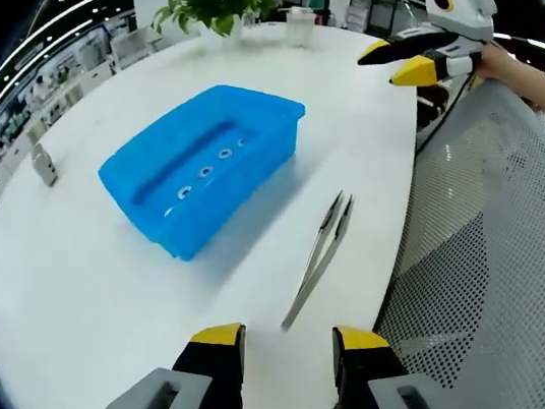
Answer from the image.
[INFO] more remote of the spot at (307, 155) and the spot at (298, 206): the spot at (307, 155)
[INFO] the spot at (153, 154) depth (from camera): 0.191 m
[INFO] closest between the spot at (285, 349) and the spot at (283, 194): the spot at (285, 349)
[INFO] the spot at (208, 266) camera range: 0.151 m
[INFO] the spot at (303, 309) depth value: 0.131 m
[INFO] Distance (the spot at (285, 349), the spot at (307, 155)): 0.181 m
